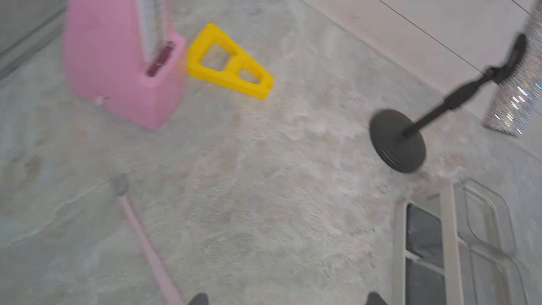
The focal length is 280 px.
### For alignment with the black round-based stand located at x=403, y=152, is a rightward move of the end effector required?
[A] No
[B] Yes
B

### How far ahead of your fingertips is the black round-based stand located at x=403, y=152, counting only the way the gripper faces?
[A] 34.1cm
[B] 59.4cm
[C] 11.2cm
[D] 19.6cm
A

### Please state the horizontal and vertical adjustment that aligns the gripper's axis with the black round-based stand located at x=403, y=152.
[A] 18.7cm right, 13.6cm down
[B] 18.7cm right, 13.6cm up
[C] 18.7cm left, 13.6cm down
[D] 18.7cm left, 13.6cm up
A

